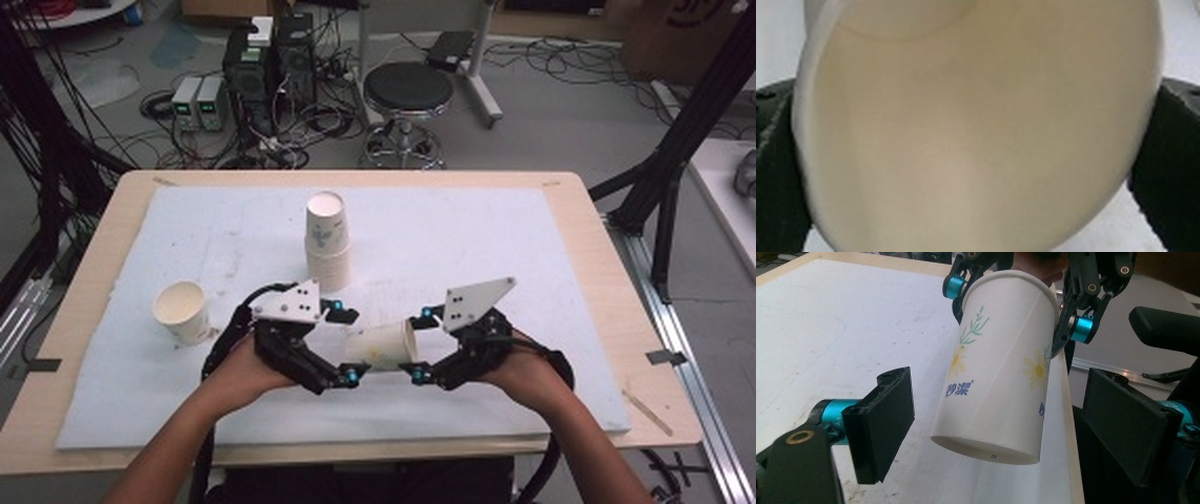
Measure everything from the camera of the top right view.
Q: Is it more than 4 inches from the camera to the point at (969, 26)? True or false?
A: True
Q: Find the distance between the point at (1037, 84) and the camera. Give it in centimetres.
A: 12.5 centimetres
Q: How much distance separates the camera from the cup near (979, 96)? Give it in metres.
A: 0.134 metres
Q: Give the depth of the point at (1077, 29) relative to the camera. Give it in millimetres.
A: 111 millimetres
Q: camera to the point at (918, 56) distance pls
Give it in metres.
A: 0.146 metres
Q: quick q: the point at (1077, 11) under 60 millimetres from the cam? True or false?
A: False
